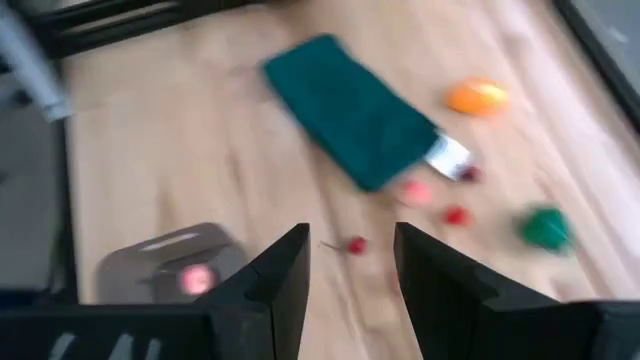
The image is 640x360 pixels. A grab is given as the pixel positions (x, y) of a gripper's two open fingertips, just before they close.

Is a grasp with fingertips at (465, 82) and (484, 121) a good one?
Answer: Yes

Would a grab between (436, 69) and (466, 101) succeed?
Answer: No

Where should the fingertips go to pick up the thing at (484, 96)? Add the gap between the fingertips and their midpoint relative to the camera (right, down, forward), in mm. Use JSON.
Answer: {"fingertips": [[459, 85], [490, 119]], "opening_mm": 63, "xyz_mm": [199, -106, 434]}

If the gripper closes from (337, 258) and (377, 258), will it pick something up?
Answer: No

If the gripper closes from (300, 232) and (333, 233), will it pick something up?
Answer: No

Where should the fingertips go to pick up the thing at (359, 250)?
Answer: [[341, 240], [373, 251]]

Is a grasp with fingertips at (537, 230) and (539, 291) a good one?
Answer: No

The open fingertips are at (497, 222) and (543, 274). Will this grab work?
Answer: No

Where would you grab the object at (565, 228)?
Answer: [[525, 203], [553, 264]]

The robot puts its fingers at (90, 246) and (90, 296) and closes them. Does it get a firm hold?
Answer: No

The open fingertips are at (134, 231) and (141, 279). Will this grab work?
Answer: Yes

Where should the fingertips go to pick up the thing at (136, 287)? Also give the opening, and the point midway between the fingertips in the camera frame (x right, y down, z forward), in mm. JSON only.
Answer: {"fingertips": [[160, 222], [183, 266]], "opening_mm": 59, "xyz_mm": [-171, 70, 357]}

